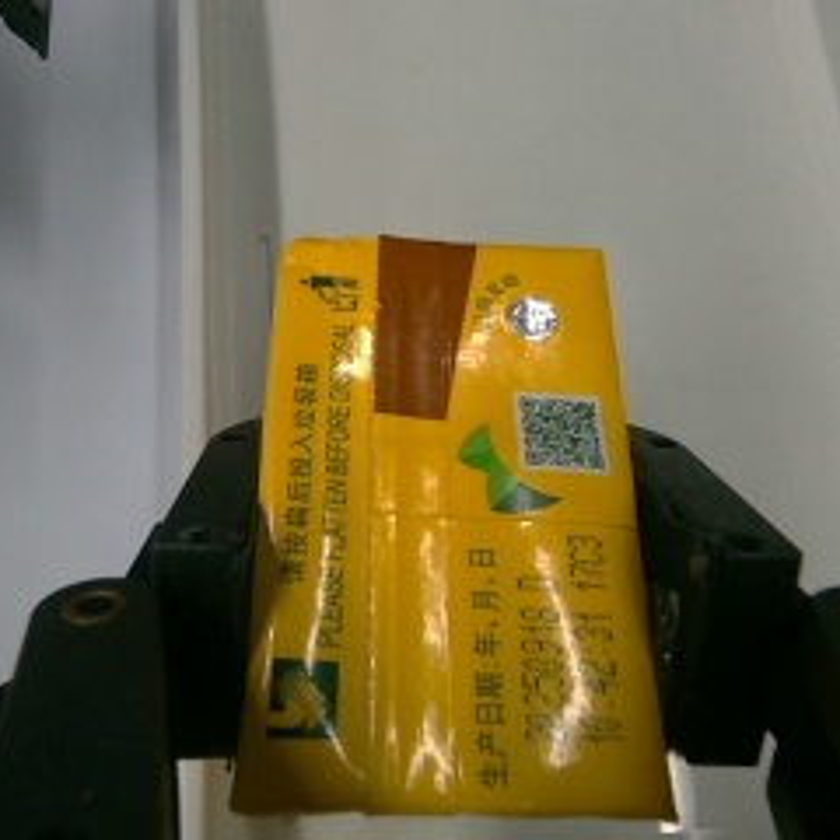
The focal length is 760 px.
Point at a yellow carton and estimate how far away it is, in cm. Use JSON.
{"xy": [453, 691], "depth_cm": 6.7}
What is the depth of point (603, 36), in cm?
23.5
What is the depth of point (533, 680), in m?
0.067
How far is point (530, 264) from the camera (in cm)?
8.2
